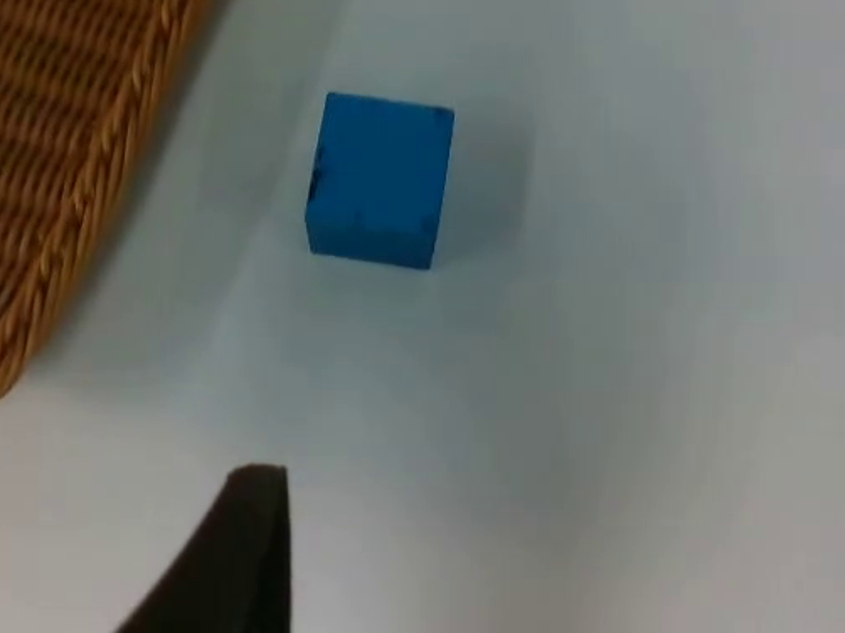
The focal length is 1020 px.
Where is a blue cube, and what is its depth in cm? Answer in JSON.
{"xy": [377, 182], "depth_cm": 37.4}
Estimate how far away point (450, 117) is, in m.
0.38
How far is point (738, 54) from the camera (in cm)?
43.9
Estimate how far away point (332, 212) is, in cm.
37.1
